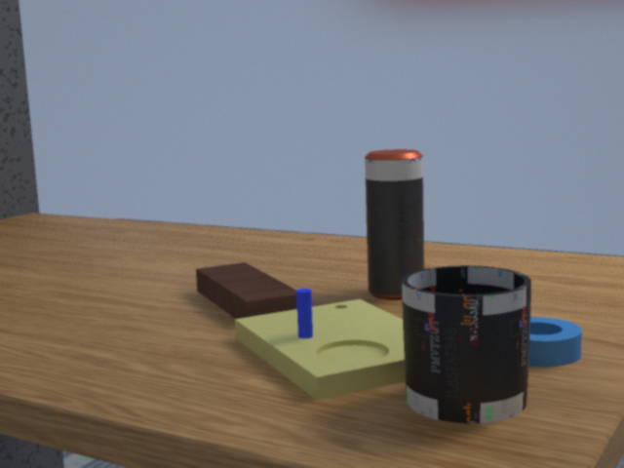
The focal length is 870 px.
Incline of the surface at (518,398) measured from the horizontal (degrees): 88 deg
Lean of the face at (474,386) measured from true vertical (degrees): 2 deg
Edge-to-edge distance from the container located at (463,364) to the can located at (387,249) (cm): 20.2 centimetres
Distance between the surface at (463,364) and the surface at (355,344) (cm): 13.7 centimetres
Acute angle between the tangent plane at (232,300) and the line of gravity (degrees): 1 deg
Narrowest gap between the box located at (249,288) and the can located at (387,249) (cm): 8.2 centimetres
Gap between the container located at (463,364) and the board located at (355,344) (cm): 0.9 centimetres
